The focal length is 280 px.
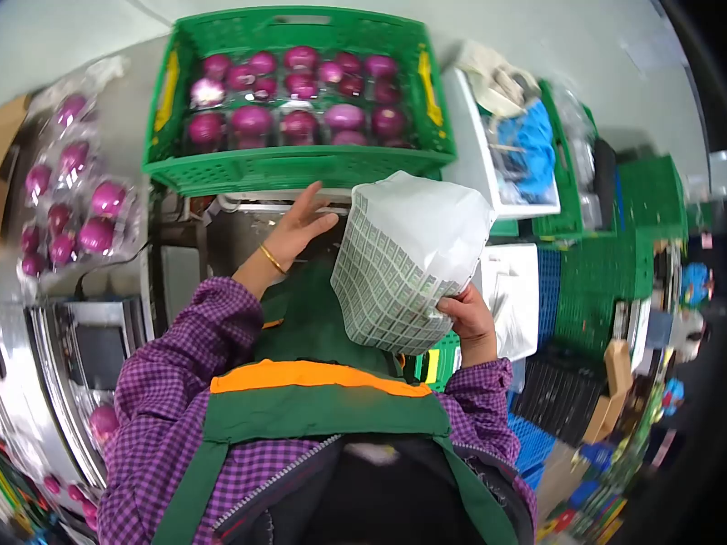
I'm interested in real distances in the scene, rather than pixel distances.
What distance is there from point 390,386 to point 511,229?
2.807 ft

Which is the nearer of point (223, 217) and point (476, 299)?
point (476, 299)

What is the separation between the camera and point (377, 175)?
21.96 inches

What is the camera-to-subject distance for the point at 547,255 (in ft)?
4.815

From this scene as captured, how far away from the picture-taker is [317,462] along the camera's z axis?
6.32 inches

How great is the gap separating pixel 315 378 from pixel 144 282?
0.446 metres

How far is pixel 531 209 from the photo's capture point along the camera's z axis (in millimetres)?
634

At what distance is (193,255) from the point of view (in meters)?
0.728

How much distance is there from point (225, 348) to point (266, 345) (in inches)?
2.71

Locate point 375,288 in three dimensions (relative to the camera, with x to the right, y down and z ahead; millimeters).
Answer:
(17, 23, 397)

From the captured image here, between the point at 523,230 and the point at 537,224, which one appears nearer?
the point at 537,224

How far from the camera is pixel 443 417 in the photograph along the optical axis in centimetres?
22.3

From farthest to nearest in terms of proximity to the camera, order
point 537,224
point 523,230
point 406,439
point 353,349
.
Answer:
point 523,230 > point 537,224 > point 353,349 > point 406,439

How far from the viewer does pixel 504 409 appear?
0.359 meters

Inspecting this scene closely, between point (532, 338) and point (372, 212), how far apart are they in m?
0.924

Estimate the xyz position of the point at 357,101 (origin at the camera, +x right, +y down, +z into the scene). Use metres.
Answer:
(-0.006, -0.428, 0.606)

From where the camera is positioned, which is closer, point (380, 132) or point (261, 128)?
point (261, 128)

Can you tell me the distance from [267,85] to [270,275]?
1.542 ft

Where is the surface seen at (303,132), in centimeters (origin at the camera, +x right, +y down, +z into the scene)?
(-12.7, -31.3, 55.6)

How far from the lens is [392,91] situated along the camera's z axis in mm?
589

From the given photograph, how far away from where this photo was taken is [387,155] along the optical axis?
20.07 inches

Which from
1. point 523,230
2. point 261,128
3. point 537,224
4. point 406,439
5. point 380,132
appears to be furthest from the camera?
point 523,230

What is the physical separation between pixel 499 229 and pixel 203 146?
37.01 inches
